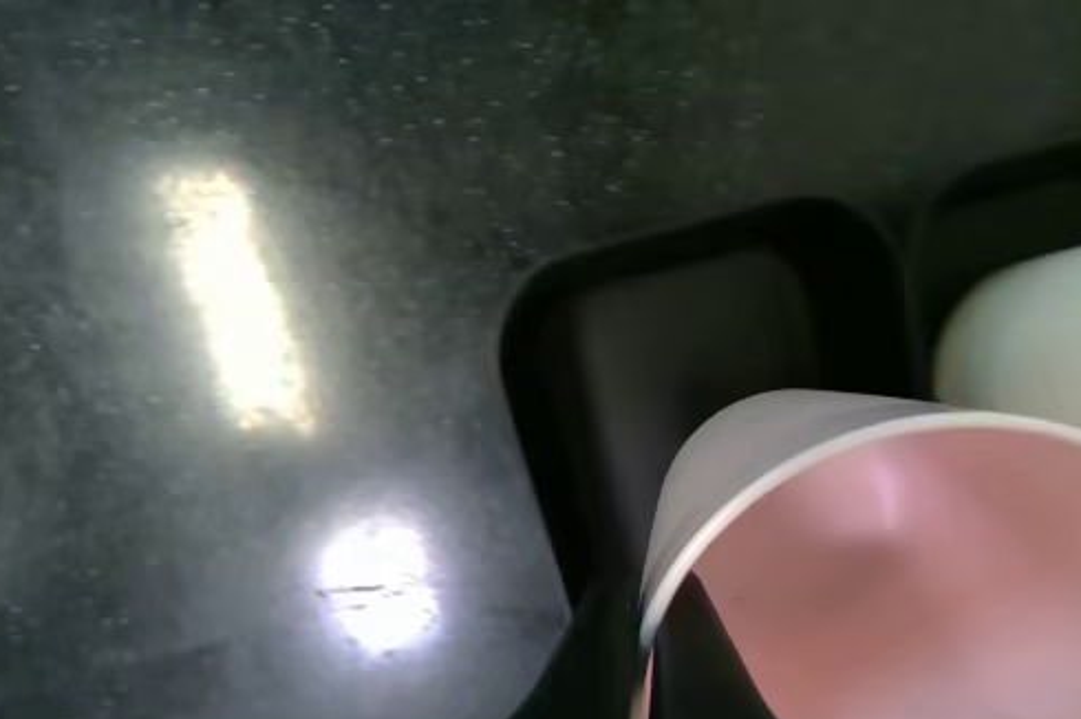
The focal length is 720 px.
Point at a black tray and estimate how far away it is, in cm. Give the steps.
Pixel: (737, 307)
Endpoints: (523, 445), (905, 323)
Size in pixels = sqrt((905 - 523)**2 + (445 - 323)**2) = 401 px
Real size ~ 10.6 cm
Depth = focal length * real size / size in pixels = 720 * 10.6 / 401 = 19.0 cm
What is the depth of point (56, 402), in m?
0.174
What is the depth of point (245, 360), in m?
0.179
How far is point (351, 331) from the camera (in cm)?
18.3
